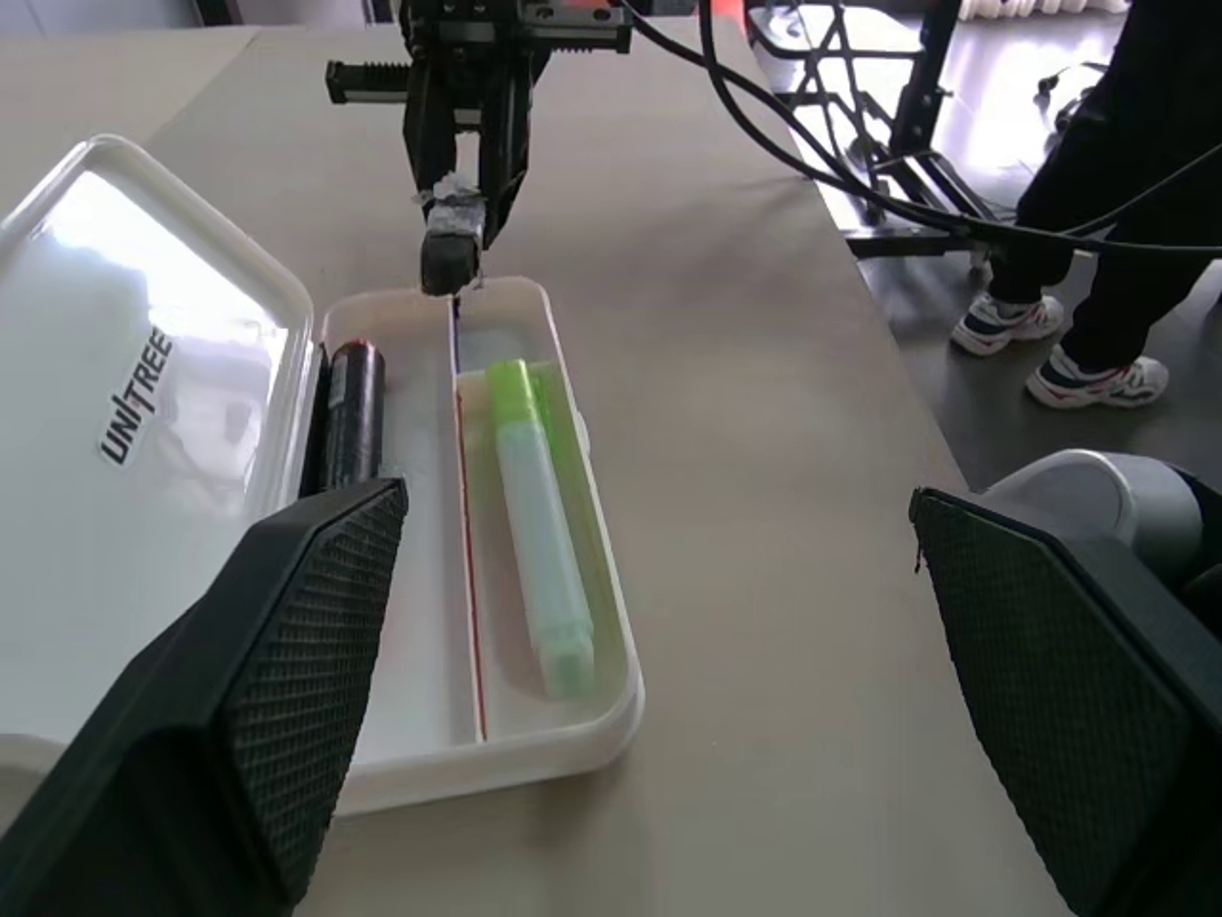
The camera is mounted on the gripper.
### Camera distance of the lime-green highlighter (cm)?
approximately 21.0 cm

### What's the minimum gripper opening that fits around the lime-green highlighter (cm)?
approximately 1.7 cm

